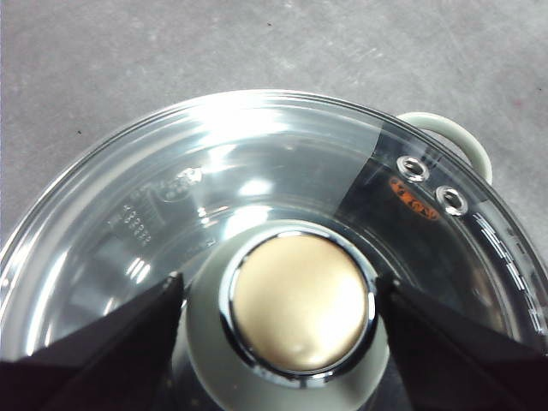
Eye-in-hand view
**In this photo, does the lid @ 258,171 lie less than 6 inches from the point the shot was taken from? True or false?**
false

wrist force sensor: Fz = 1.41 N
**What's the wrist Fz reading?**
Wrist Fz reads 1.41 N.

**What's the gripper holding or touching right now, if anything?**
The dark fingers are on either side of the lid's round knob and look to be gripping it.

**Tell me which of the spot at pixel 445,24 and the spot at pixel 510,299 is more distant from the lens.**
the spot at pixel 445,24

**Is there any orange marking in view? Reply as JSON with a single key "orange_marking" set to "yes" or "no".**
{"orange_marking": "yes"}

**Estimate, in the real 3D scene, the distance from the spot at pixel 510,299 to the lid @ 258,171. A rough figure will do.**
6 inches

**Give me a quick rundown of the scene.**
A round, shiny glass lid with a metal rim fills most of the view, with a pale, round-topped knob at its center. A light greenish loop handle sticks out past the rim at the upper right. It all sits on a plain grey speckled surface.

